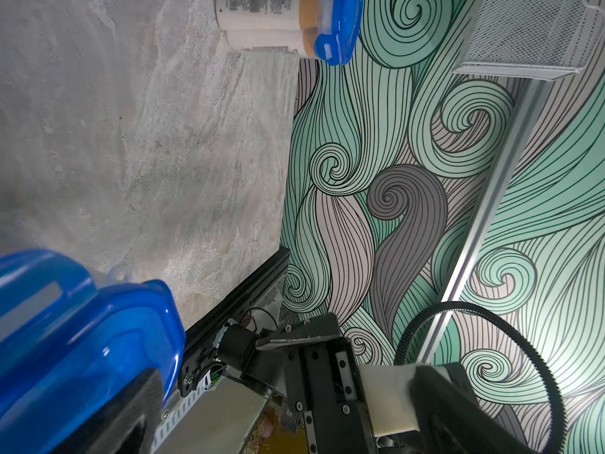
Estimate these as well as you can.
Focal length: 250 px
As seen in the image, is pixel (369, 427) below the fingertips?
Yes.
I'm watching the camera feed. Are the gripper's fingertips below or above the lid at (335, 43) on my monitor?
Below.
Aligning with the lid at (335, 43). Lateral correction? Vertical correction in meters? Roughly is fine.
0.05 meters right; 0.13 meters up.
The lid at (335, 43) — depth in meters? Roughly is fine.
About 0.25 meters.
